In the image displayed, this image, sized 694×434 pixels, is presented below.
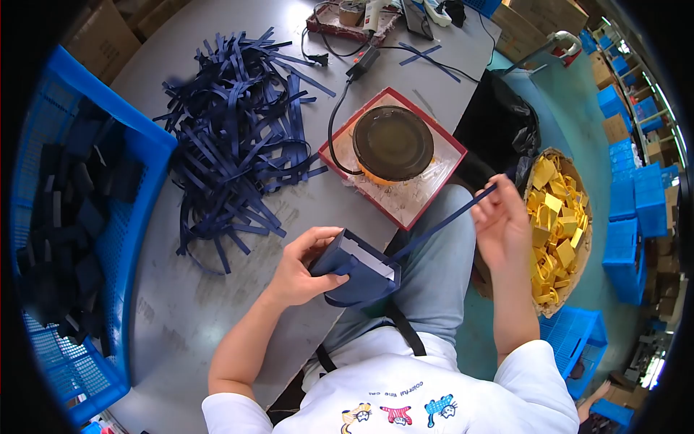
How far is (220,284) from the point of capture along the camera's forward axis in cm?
32.4

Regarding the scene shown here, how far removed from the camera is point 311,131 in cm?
36.2

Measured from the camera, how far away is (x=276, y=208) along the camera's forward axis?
1.140ft

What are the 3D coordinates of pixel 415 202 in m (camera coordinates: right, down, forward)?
(0.098, -0.032, 0.365)

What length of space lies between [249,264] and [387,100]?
38.4 centimetres

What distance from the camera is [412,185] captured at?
0.368 m

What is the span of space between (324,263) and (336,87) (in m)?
0.333

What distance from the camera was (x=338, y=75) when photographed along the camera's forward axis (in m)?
0.381

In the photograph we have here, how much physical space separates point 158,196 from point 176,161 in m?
0.090

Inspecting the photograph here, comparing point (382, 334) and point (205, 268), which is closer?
point (205, 268)

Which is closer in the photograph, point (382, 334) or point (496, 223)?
point (496, 223)

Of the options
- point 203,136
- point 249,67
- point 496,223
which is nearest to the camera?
point 496,223

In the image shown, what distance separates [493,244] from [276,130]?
38.0cm

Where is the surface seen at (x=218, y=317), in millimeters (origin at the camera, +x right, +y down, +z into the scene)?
(-250, 175, 322)

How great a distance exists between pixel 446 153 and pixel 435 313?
325 millimetres

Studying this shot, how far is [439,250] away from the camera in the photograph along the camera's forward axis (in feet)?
1.466

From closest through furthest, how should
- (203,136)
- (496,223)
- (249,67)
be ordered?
(496,223)
(203,136)
(249,67)

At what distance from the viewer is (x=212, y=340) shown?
32.4 cm

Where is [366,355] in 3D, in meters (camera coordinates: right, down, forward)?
(0.017, 0.234, 0.341)

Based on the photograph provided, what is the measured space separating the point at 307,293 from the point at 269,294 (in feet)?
0.193

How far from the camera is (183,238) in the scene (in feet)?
1.045

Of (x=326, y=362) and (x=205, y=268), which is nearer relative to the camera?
(x=205, y=268)

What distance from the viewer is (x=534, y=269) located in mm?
692
